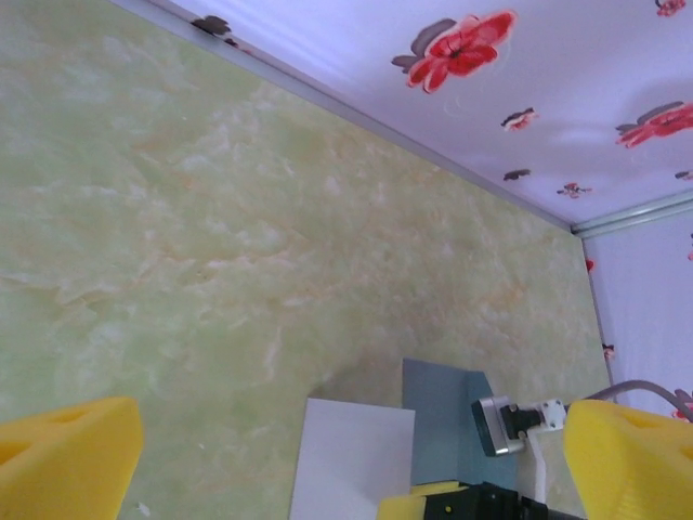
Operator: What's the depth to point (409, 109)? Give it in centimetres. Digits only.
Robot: 50.4
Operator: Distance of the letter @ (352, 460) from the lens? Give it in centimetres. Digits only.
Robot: 34.9
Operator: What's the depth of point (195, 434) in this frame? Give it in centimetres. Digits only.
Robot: 27.9
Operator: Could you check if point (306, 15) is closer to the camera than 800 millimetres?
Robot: yes
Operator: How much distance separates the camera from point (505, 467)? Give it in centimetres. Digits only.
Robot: 45.1
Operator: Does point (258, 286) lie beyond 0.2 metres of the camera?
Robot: yes
